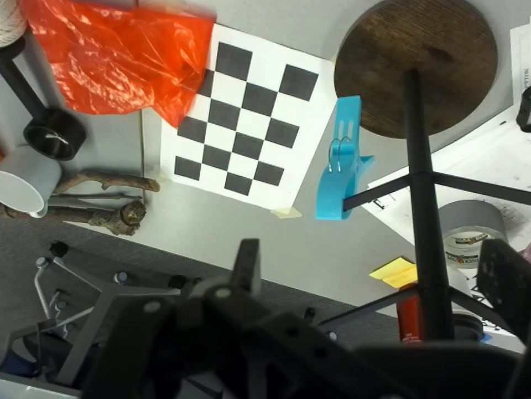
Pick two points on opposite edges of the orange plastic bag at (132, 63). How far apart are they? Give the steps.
True span ~ 18.6 cm
Opposite edges: (43, 50), (203, 75)
Apparent span = sqrt((203 - 43)**2 + (75 - 50)**2) = 162 px
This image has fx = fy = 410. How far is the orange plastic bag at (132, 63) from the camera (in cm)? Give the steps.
Distance from the camera = focal length * true span / apparent span = 410 * 18.6 / 162 = 47.1 cm
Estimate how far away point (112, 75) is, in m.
0.49
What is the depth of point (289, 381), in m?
0.08
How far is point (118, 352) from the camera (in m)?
0.09
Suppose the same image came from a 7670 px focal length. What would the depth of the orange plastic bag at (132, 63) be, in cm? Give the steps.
Distance from the camera = focal length * true span / apparent span = 7670 * 18.6 / 162 = 880.6 cm
